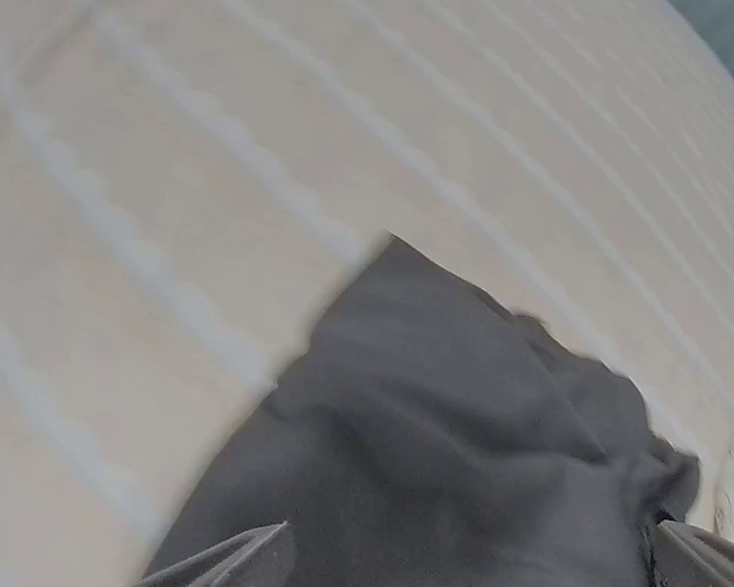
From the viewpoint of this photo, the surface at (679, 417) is 9.1 in away.
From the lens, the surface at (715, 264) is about 12.5 in away.
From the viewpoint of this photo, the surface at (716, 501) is 8.2 in away.
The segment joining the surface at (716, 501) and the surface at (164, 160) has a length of 17.7 in.
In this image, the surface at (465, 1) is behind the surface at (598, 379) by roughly 4.8 in.
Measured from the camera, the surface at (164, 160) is 7.8 in away.
